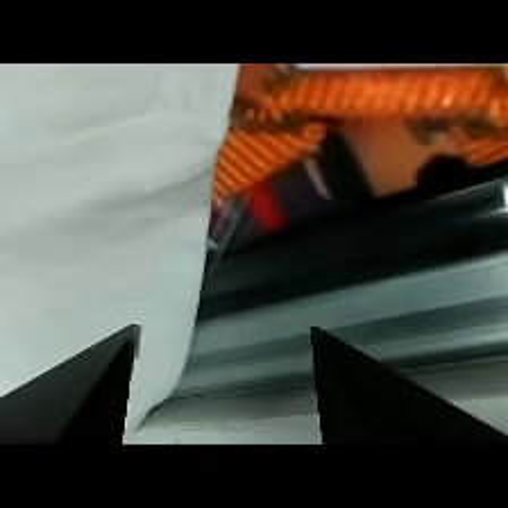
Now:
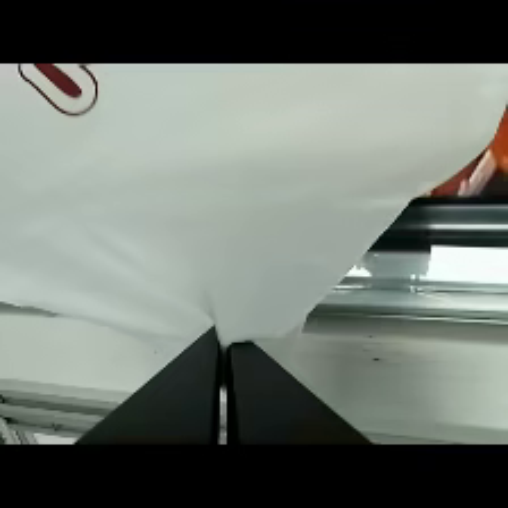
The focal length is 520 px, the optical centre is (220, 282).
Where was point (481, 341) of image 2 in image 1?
[489, 390]
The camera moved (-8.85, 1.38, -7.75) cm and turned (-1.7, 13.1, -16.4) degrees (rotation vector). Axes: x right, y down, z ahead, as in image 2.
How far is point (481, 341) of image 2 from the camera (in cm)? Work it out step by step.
Match in image 1: (489, 390)
Lens distortion: small
With the camera's turn undone = (489, 390) rotated by (1.7, -13.1, 16.4) degrees = (318, 416)
Parallax in x = 318 - 481 = -163 px
Pixels from centre = 318 - 220 = 98 px
Depth = (focal length * move right - pixels from centre * move ahead) / parallax = (520 * (-8.85) - 98 * (-7.75)) / (-163) = (-4602 - (-759.5)) / (-163) = -3842.5 / (-163) = 23.6 cm
